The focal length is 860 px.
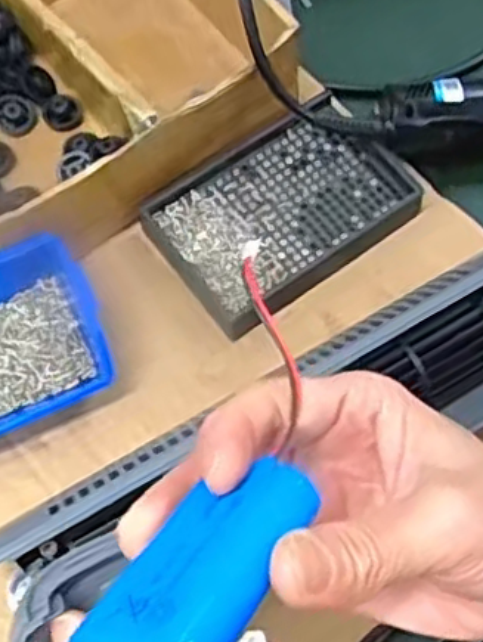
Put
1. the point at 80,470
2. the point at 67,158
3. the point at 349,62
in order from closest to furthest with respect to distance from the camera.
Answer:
the point at 80,470 < the point at 67,158 < the point at 349,62

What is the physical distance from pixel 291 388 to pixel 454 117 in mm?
286

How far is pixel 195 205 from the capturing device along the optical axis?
0.489m

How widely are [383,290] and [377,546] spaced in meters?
0.280

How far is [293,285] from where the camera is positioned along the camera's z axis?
471mm

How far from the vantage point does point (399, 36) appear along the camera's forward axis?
57.4 centimetres

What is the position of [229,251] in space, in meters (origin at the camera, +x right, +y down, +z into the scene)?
(-0.006, -0.037, 0.474)

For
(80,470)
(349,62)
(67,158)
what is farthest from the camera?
(349,62)

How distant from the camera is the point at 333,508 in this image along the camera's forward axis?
0.271 m

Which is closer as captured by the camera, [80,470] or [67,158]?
[80,470]

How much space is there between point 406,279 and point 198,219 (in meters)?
0.122

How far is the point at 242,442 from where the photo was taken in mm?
229

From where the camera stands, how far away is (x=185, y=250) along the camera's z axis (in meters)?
0.474

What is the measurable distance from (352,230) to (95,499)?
0.694ft

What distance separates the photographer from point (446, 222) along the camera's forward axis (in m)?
0.496

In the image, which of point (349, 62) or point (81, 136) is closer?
point (81, 136)

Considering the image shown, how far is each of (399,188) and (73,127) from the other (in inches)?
7.78

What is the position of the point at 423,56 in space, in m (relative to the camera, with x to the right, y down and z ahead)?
(0.120, -0.172, 0.567)

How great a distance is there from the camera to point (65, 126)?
1.721 feet

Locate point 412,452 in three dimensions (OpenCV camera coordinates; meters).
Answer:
(0.050, 0.039, 0.248)

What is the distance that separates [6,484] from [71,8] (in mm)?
315

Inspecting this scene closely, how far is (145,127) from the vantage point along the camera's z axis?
0.446 metres
